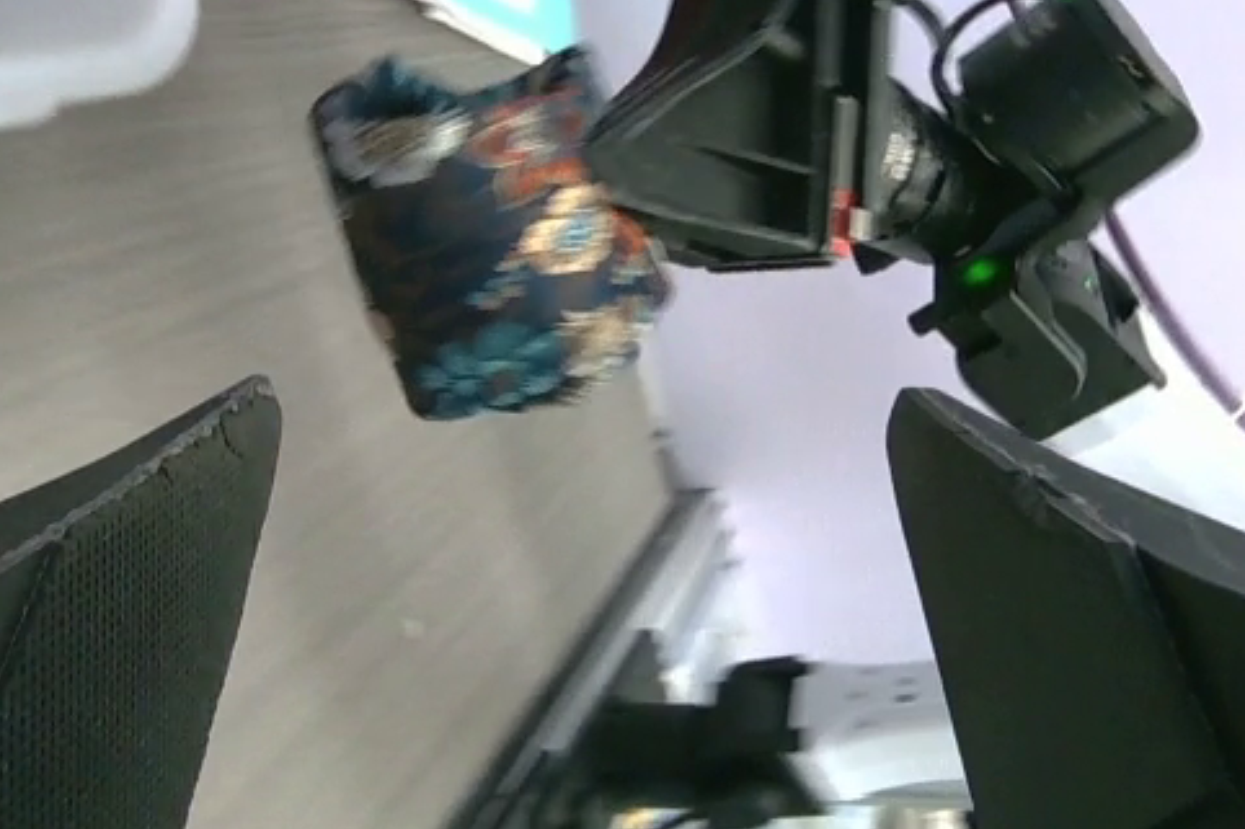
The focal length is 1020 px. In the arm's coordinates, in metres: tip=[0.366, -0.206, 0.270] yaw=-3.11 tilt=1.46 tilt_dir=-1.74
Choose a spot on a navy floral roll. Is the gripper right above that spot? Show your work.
Navy floral roll: pixel (512, 287)
Where the gripper would land: left of the image
Offset right in the image ≈ 0.036 m
Offset up in the image ≈ 0.041 m
Image right, in the arm's axes = (cos(yaw), sin(yaw)) = (cos(-3.11), sin(-3.11)) = (-1.000, -0.032)
Image up, in the arm's axes = (-sin(yaw), cos(yaw)) = (0.032, -1.000)
Move = offset right * image right + offset up * image up = 0.036 * (-1.000, -0.032) + 0.041 * (0.032, -1.000) = (-0.035, -0.042) m
Target = tip + move = (0.366, -0.206) + (-0.035, -0.042) = (0.331, -0.248) m
Length of the move = sqrt((-0.035)^2 + (-0.042)^2) = 0.055 m
Lined up (within 0.02 m)? 0.055 >= 0.02, so no
